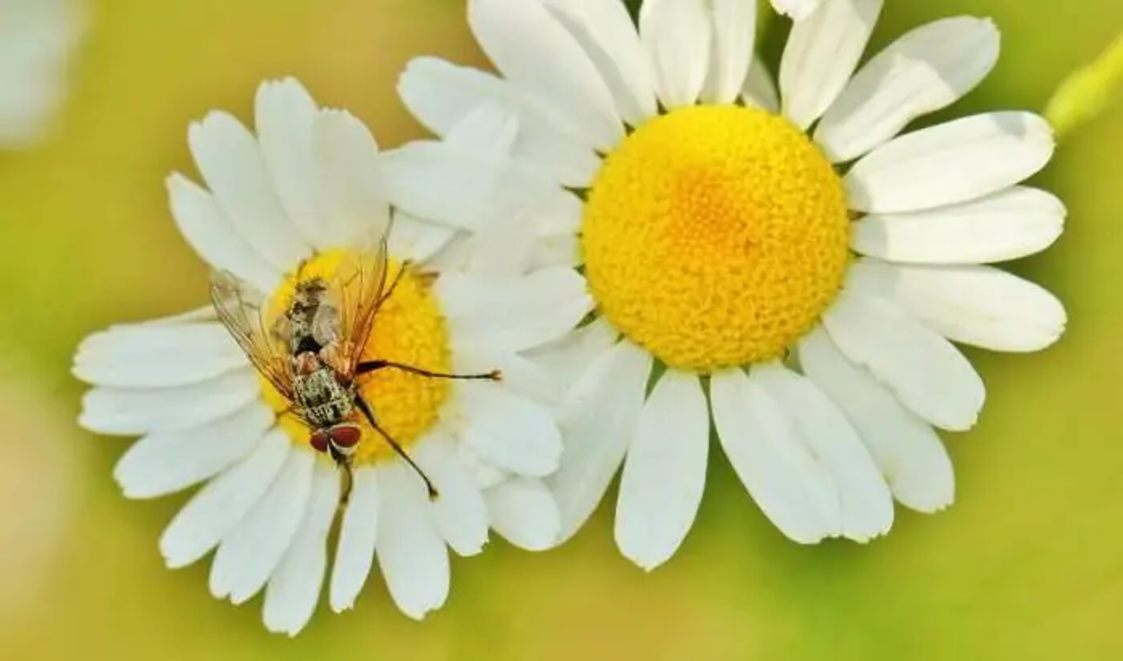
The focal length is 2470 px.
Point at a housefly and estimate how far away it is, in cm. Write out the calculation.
Position in the image: (323, 350)
Opposite edges: (230, 273), (432, 498)
Apparent span = sqrt((432 - 230)^2 + (498 - 273)^2) = 302 px
Actual span: about 1.0 cm
Distance from the camera = focal length * actual span / apparent span = 2470 * 1.0 / 302 = 8.2 cm
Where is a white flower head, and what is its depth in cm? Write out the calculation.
Position in the image: (257, 425)
Opposite edges: (223, 113), (416, 613)
Apparent span = sqrt((416 - 223)^2 + (613 - 113)^2) = 536 px
Actual span: about 1.8 cm
Distance from the camera = focal length * actual span / apparent span = 2470 * 1.8 / 536 = 8.3 cm
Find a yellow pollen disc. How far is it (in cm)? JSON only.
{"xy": [716, 238], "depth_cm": 8.0}
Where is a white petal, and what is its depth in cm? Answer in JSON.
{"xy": [950, 162], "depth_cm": 8.2}
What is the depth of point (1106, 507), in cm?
9.1
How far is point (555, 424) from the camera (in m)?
0.083
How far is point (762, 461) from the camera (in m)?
0.084
